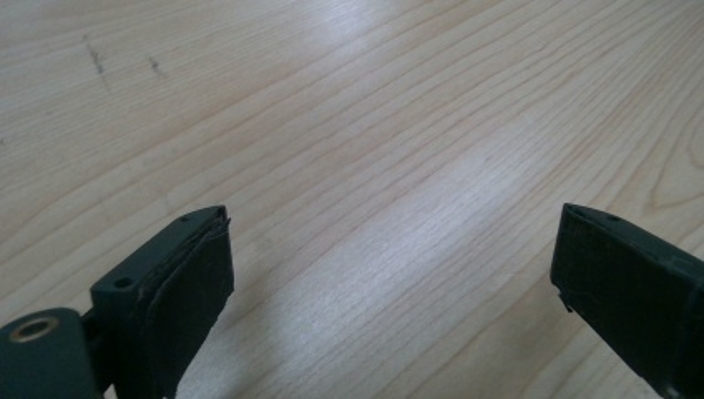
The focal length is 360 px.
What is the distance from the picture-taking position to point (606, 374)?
0.098 meters

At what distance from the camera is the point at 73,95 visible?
0.147 metres

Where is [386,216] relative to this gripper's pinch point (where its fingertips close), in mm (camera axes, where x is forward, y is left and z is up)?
(8, -1, 1)

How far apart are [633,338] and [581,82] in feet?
0.388

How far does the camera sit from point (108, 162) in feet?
0.431

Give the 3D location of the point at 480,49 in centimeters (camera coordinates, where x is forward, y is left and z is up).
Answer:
(15.9, -5.8, 6.7)

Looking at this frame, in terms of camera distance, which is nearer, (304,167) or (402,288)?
(402,288)

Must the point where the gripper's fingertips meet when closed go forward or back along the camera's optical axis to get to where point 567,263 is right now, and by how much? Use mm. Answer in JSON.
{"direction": "back", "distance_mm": 26}

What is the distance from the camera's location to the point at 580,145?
0.440 feet

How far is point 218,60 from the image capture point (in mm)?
156

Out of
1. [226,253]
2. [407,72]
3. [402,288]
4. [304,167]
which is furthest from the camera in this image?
[407,72]

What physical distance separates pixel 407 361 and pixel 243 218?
68 mm

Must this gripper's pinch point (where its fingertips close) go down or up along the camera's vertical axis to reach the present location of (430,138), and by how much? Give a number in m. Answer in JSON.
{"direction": "up", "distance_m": 0.029}

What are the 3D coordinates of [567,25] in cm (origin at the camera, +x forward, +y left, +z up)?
(16.7, -10.1, 8.1)

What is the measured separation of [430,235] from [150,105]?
121 mm

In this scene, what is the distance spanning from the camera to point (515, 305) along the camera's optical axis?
0.106m

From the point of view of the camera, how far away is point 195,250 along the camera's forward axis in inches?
2.85

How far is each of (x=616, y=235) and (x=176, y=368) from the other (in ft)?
0.293

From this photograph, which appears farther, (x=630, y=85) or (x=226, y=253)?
(x=630, y=85)

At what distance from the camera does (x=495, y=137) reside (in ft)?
0.446

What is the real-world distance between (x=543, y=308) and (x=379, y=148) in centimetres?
7.4

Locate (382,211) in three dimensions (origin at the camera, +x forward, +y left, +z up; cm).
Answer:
(12.1, -1.1, -0.4)

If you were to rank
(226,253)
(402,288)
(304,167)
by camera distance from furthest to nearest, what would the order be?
(304,167) → (402,288) → (226,253)

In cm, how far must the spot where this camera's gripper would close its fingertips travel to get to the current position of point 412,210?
1.4

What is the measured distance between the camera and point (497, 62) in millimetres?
155
